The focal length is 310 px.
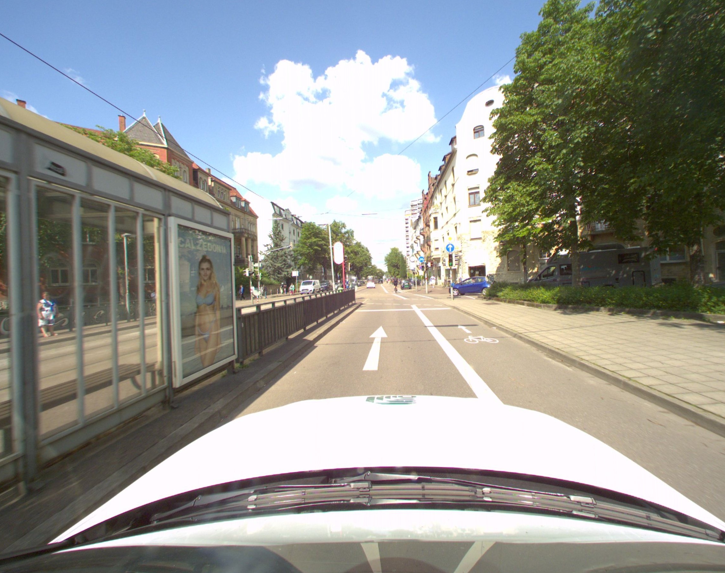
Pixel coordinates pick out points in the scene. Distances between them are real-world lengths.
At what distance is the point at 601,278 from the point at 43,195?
774 inches

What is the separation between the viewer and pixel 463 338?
24.4 ft

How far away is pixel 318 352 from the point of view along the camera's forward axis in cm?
657

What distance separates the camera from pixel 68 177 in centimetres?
256

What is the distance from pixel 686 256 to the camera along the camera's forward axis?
19.9 metres

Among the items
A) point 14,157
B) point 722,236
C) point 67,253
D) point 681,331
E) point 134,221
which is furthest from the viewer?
point 722,236

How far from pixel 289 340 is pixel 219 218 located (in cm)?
345

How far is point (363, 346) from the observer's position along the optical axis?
7121mm

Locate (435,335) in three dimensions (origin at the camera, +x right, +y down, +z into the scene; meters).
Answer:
(1.96, 1.27, 8.03)

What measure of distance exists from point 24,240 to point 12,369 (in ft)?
2.77

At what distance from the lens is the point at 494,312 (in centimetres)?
1161

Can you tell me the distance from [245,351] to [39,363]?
3104 mm

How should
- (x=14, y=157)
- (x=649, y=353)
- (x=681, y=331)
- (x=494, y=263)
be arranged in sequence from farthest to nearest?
(x=494, y=263) > (x=681, y=331) > (x=649, y=353) > (x=14, y=157)

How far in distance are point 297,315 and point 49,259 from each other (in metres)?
5.81

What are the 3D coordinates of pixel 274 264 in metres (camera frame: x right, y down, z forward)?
(-13.80, -3.53, 50.90)

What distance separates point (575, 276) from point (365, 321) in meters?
9.96

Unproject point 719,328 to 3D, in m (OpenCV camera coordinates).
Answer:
(7.57, 0.89, 5.98)

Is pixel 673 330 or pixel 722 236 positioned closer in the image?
pixel 673 330

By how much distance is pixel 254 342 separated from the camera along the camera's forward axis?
5722 millimetres

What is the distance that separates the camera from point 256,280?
144ft

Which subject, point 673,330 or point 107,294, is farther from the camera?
point 673,330

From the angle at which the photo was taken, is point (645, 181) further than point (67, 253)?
Yes

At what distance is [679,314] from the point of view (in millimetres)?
7378
